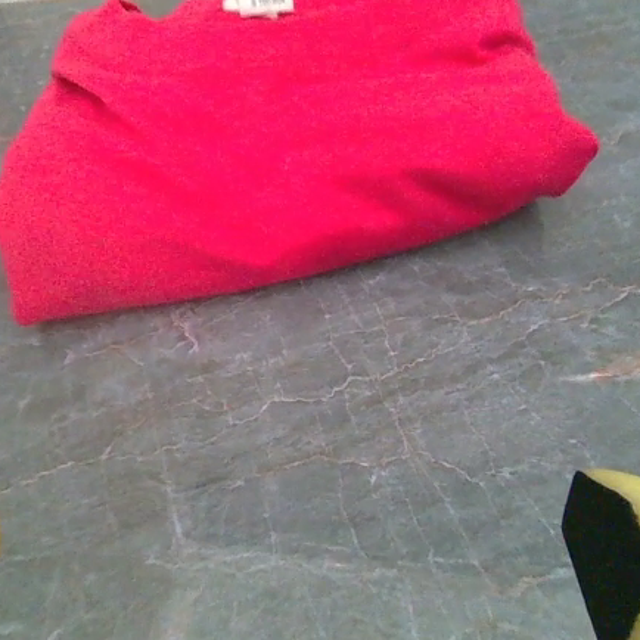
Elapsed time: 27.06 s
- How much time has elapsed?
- 27.06 s
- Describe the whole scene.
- A bright reddish-pink folded garment with a white label lies on a grey-green stone surface crossed by pale veins. Part of a black and yellow object, likely the gripper, shows at the lower right edge.
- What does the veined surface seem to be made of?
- Stone, possibly slate or marble
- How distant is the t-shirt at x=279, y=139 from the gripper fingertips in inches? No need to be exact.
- 6 in
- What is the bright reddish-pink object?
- It looks like a folded piece of clothing, such as a sweater or shirt.
